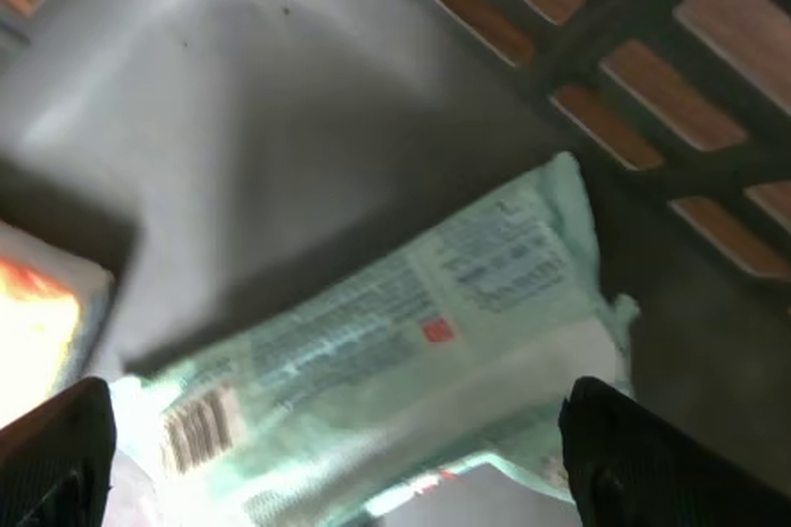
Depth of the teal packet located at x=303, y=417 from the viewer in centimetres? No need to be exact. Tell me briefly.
Somewhere near 12 centimeters.
